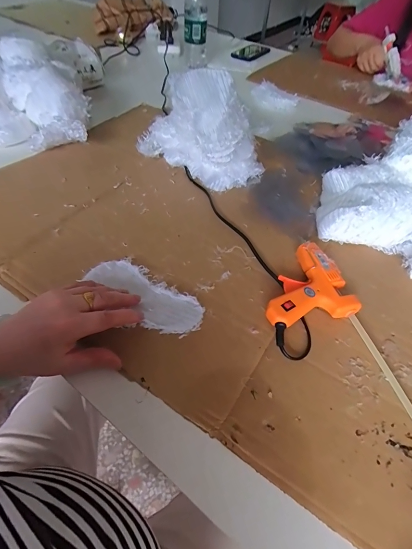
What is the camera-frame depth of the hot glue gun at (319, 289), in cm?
37.6
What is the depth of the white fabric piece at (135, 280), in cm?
36.8
